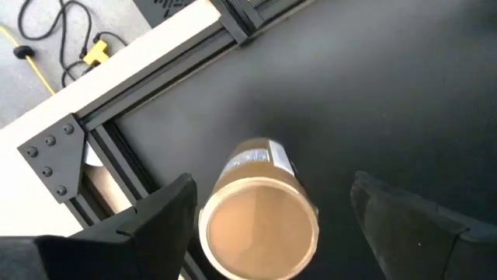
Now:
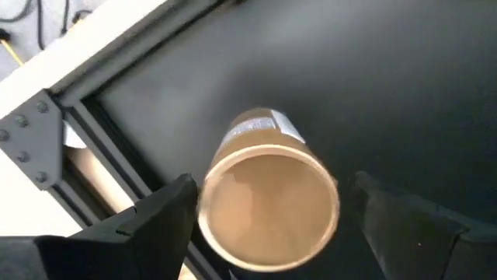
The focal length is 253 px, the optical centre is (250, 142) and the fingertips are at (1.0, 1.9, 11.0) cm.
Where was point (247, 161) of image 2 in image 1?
[243, 189]
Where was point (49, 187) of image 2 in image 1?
[67, 200]
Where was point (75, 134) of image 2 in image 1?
[94, 153]
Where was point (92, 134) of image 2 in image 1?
[109, 153]
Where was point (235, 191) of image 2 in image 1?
[232, 215]
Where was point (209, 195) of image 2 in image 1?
[209, 217]
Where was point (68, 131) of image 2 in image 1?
[89, 151]
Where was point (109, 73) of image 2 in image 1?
[129, 101]
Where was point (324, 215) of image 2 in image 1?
[305, 239]
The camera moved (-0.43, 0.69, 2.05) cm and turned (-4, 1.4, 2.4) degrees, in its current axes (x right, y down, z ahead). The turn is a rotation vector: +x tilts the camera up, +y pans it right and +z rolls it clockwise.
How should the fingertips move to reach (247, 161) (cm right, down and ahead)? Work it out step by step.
In image 1: (243, 189)
Lens distortion: small, but the point shifts too little to triangulate reliably
Depth ≈ 10.5 cm
Right of the camera = (x − centre x) × depth ÷ focal length = (247 − 250) × 10.5 ÷ 253 = -0.1 cm
Down from the camera = (y − centre y) × depth ÷ focal length = (161 − 142) × 10.5 ÷ 253 = 0.8 cm
Offset = (right, down, depth) − fingertips = (-0.1, 0.8, 10.5) − (1.0, 1.9, 11.0) = (-1.1, -1.1, -0.5) cm
Between the fingers? maybe
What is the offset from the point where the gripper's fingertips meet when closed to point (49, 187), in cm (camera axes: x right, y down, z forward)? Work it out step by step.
In image 1: (67, 200)
Lens distortion: small, but the point shifts too little to triangulate reliably
Depth ≈ 20.7 cm
Right of the camera ≈ -16.8 cm
Down from the camera ≈ 3.7 cm
Offset = (right, down, depth) − fingertips = (-16.8, 3.7, 20.7) − (1.0, 1.9, 11.0) = (-17.8, 1.8, 9.7) cm
Between the fingers? no
